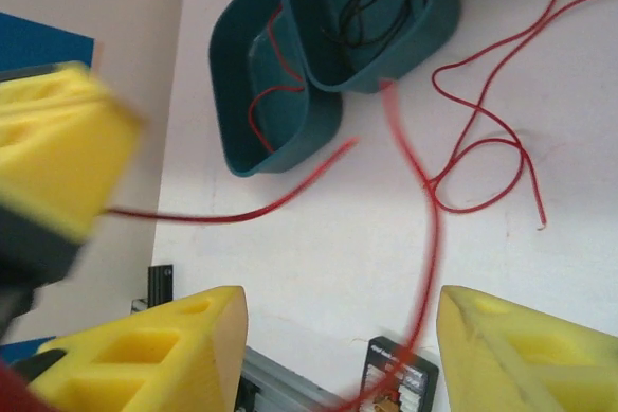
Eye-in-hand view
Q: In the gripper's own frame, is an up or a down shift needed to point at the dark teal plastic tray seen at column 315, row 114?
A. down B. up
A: A.
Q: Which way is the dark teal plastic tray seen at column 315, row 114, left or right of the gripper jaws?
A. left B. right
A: A.
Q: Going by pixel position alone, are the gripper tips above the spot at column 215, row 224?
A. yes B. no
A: B.
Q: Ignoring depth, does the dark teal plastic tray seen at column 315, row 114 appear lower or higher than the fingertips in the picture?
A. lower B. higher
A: B.
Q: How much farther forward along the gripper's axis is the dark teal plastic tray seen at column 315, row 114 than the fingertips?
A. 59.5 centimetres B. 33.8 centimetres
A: B.
